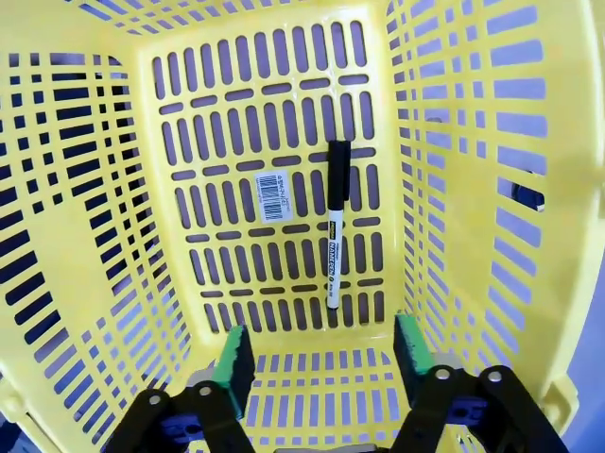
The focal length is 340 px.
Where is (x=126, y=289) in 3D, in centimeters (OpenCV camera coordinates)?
(-12.3, 4.2, 21.6)

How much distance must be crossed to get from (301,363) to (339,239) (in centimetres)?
11.7

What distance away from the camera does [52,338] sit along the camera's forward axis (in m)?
0.15

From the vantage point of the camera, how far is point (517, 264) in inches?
4.33

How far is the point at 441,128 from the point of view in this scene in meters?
0.16

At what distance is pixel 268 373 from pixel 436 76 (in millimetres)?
256

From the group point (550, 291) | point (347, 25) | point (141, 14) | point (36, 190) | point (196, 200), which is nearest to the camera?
point (550, 291)

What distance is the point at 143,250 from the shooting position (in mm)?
239

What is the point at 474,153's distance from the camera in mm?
130

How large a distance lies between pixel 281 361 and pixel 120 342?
0.14 metres

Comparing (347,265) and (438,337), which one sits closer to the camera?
(438,337)

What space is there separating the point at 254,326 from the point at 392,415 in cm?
14.6

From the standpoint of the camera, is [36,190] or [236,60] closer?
[36,190]

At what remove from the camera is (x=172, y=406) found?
0.304ft

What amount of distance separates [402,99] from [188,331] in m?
0.26

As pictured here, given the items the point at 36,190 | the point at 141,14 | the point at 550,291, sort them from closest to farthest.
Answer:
the point at 550,291 < the point at 36,190 < the point at 141,14

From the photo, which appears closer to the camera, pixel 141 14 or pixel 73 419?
pixel 73 419

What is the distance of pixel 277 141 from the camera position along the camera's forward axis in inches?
9.66

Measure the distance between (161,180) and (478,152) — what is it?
0.23 meters

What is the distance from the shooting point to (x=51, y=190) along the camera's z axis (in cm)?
15.4

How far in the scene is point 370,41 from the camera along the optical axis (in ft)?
0.70

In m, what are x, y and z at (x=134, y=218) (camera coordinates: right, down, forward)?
(-0.123, -0.008, 0.231)

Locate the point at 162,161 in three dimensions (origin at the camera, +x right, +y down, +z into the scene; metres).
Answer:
(-0.111, -0.054, 0.253)
